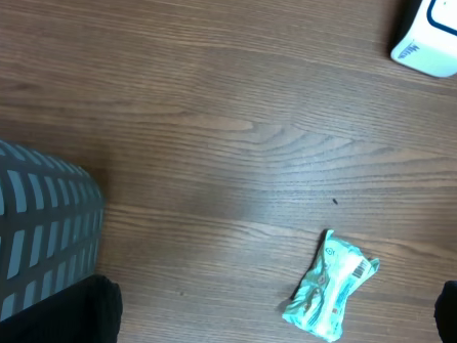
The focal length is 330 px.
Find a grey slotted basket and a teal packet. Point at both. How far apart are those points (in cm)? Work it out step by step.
Grey slotted basket: at (46, 196), depth ≈ 22.1 cm
Teal packet: at (340, 270), depth ≈ 39.5 cm
Gap across the image ≈ 25.0 cm
Depth gap = 39.5 − 22.1 = 17.4 cm
Distance = √(gap across the image² + depth gap²) = √(25.0² + 17.4²) = 30.5 cm
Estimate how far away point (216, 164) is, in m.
0.405
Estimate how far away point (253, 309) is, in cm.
41.0
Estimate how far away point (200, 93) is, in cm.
40.3
